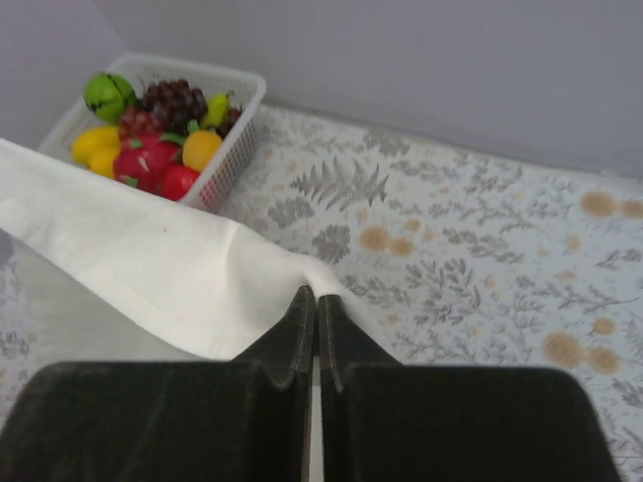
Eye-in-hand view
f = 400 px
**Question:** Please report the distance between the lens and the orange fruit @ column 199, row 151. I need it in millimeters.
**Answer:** 571 mm

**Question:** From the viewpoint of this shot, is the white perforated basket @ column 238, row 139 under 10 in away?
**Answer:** Nope

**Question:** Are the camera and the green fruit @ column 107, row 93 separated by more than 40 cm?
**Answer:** Yep

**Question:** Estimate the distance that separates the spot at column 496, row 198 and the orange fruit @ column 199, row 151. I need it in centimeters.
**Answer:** 42 cm

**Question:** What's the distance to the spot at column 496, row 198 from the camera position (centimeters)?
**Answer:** 55 cm

